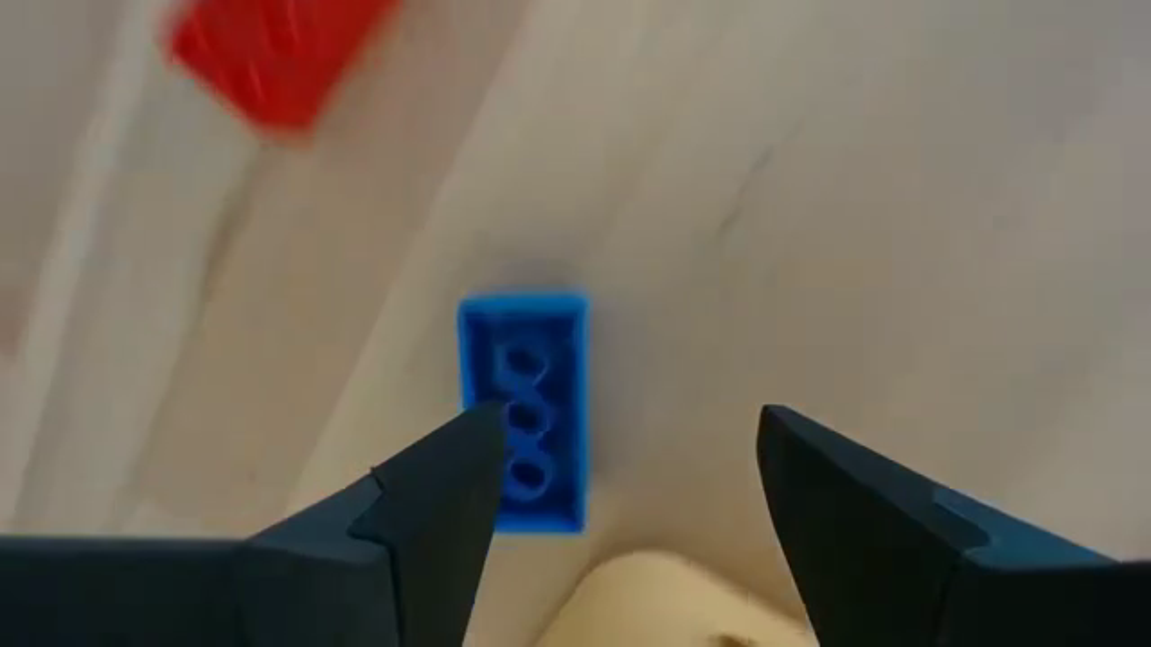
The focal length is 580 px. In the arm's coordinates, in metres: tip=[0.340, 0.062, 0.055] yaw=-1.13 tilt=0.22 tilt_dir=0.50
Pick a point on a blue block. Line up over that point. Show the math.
Blue block: at (522, 329)
Spot straight below the gripper: (619, 367)
Gap right in the picture ≈ -0.026 m
Gap up in the picture ≈ 0.013 m
Picture right, in the arm's axes = (cos(yaw), sin(yaw)) = (cos(-1.13), sin(-1.13)) = (0.427, -0.904)
Picture up, in the arm's axes = (-sin(yaw), cos(yaw)) = (0.904, 0.427)
Move = gap right · picture right + gap up · picture up = -0.026 · (0.427, -0.904) + 0.013 · (0.904, 0.427) = (0.001, 0.029) m
Goal = tip + move = (0.340, 0.062) + (0.001, 0.029) = (0.341, 0.091) m
Distance to move = √(0.001² + 0.029²) = 0.029 m
Already lined up (within 0.02 m)? 0.029 ≥ 0.02, so no
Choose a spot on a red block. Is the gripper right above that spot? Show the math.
Red block: at (270, 51)
Spot straight below the gripper: (619, 367)
Gap right in the picture ≈ -0.085 m
Gap up in the picture ≈ 0.081 m
Picture right, in the arm's axes = (cos(yaw), sin(yaw)) = (cos(-1.13), sin(-1.13)) = (0.427, -0.904)
Picture up, in the arm's axes = (-sin(yaw), cos(yaw)) = (0.904, 0.427)
Move = gap right · picture right + gap up · picture up = -0.085 · (0.427, -0.904) + 0.081 · (0.904, 0.427) = (0.037, 0.111) m
Goal = tip + move = (0.340, 0.062) + (0.037, 0.111) = (0.377, 0.173) m
Distance to move = √(0.037² + 0.111²) = 0.117 m
Lined up (within 0.02 m)? 0.117 ≥ 0.02, so no
